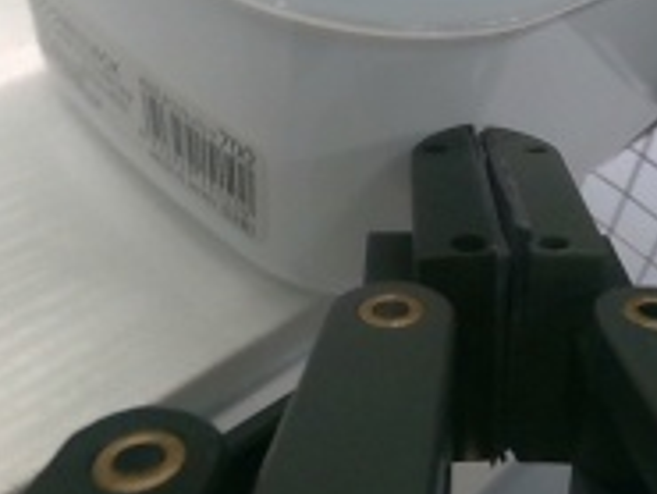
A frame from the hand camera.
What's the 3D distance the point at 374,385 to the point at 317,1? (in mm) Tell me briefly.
About 49 millimetres, straight-line.

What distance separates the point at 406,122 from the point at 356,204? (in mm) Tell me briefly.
Estimated: 18 millimetres.

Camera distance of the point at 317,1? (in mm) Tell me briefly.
Its depth is about 90 millimetres.

